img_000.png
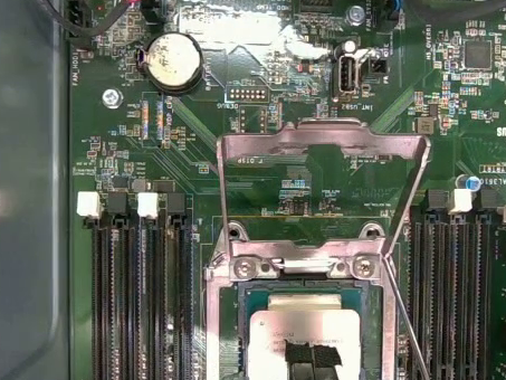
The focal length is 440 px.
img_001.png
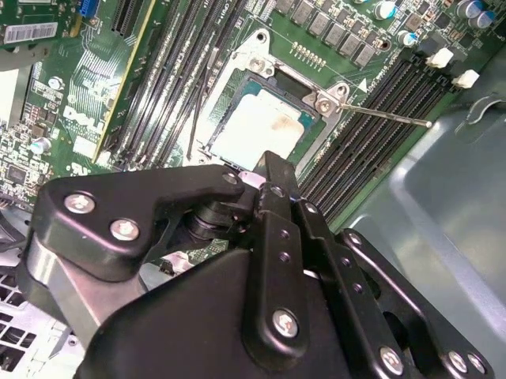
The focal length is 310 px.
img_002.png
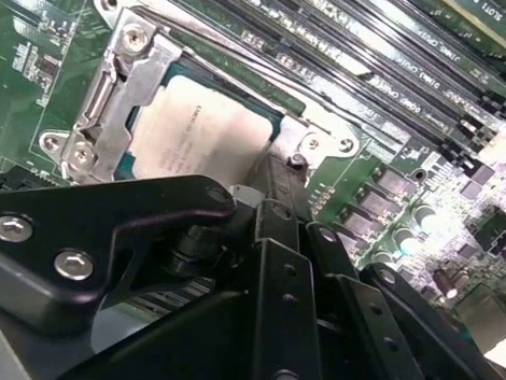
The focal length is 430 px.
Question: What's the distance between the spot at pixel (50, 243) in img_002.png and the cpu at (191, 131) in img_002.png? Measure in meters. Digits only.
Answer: 0.084

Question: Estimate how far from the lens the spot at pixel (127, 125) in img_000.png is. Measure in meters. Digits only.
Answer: 0.176

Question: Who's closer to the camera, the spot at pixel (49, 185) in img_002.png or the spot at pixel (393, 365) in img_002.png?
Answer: spot at pixel (393, 365) in img_002.png

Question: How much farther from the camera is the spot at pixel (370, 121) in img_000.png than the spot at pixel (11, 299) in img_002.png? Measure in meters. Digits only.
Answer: 0.109

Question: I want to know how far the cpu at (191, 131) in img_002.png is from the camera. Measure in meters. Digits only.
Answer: 0.150

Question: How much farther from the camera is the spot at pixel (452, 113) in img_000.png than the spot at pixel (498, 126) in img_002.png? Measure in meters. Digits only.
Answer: 0.032

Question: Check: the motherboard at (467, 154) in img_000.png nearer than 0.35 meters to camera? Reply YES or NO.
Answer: YES

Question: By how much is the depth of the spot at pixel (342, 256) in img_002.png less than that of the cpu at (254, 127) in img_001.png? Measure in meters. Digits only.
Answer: 0.070

